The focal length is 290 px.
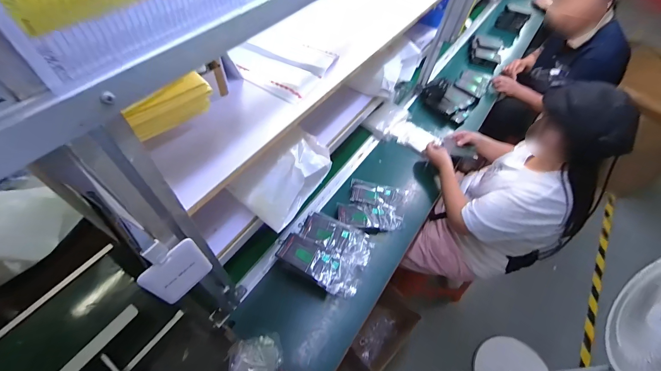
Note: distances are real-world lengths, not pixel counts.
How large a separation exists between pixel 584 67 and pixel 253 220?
4.759ft

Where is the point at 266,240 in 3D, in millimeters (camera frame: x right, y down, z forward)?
(-192, 166, 886)

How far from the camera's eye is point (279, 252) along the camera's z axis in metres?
0.776

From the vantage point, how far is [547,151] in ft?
2.726

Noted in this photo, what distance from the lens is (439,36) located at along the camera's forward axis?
113.4 centimetres

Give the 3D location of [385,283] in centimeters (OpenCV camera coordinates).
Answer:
(16.1, 28.5, 85.9)

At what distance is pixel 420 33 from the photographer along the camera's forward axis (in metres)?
1.176

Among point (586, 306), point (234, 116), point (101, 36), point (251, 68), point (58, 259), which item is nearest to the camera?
point (101, 36)

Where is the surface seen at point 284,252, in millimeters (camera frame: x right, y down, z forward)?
(-121, 175, 773)

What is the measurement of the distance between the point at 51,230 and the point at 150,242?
117.9 centimetres

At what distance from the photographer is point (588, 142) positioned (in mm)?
688

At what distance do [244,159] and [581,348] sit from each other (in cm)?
184.3

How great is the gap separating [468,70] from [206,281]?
1.459 m

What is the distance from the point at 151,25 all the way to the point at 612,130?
0.886 metres

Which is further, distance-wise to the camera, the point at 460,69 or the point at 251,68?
the point at 460,69

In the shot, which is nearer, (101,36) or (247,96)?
(101,36)

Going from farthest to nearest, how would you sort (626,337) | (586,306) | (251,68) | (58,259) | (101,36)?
(586,306), (58,259), (626,337), (251,68), (101,36)

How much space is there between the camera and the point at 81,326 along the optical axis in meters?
0.716

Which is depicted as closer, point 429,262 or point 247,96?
point 247,96

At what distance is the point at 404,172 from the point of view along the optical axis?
105.1 centimetres

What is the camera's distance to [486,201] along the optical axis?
87.5 centimetres

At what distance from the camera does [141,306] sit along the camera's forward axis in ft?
2.151

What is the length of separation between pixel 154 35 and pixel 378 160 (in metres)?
0.960
